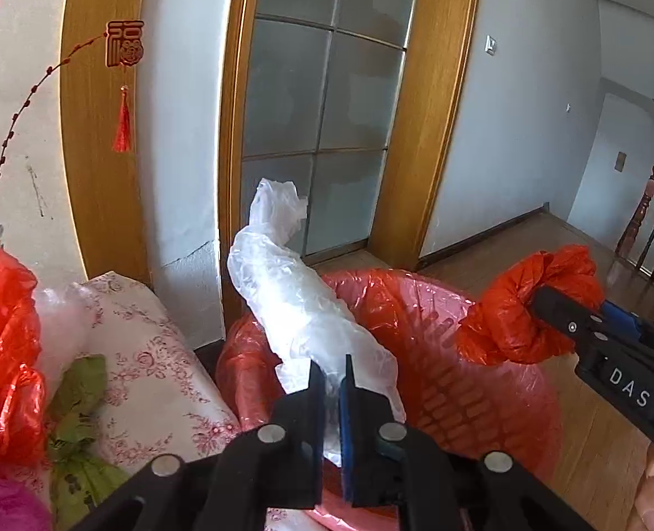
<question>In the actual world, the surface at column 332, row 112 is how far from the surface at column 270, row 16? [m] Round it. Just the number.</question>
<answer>0.49</answer>
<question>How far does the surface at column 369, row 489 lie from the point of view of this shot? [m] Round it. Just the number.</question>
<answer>0.06</answer>
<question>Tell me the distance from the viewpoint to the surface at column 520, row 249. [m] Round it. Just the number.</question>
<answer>2.26</answer>
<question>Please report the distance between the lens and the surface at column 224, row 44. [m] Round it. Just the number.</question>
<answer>0.61</answer>
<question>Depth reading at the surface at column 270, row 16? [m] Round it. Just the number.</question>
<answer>0.90</answer>
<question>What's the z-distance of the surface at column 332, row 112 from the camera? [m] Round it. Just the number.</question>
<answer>1.29</answer>
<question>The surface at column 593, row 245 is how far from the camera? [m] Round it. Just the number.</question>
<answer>3.11</answer>
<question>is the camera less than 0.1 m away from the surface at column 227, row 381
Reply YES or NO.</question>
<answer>NO</answer>
